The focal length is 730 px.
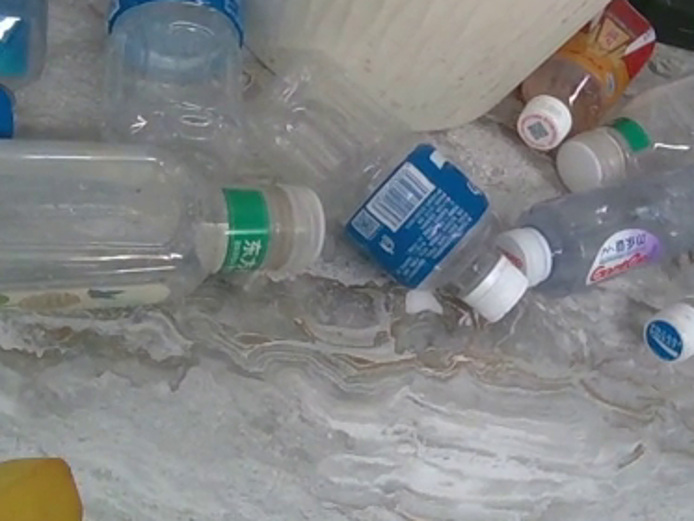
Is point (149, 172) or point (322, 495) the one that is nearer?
point (149, 172)

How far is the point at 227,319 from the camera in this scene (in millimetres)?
350

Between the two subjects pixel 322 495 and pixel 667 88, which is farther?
pixel 667 88

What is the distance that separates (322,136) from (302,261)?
0.059 meters

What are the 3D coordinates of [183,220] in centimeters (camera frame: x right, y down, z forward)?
(-6.5, -1.6, 30.4)

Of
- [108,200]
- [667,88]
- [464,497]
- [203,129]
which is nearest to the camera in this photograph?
[108,200]

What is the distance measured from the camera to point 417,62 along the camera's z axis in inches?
14.44

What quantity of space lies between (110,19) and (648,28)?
34.4 centimetres

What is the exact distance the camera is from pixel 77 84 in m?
0.373

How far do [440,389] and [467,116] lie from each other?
16.8 cm

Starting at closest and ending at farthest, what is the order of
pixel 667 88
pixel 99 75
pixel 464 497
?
pixel 464 497, pixel 99 75, pixel 667 88

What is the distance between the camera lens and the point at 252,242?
32.4 cm

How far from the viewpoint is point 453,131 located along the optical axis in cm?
44.9

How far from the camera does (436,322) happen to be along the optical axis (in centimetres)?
38.9

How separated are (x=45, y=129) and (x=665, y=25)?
45.4cm

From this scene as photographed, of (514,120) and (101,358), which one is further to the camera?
(514,120)

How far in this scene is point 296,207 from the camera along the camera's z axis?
33.8 centimetres

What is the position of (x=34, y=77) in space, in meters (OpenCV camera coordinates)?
(-0.140, -0.083, 0.340)

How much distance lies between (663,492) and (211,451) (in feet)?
0.815

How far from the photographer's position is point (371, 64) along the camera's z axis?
375 millimetres

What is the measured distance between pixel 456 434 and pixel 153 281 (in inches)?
6.57

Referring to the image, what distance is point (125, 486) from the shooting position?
308mm

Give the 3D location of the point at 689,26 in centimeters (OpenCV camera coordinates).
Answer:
(27.5, -18.8, 55.0)
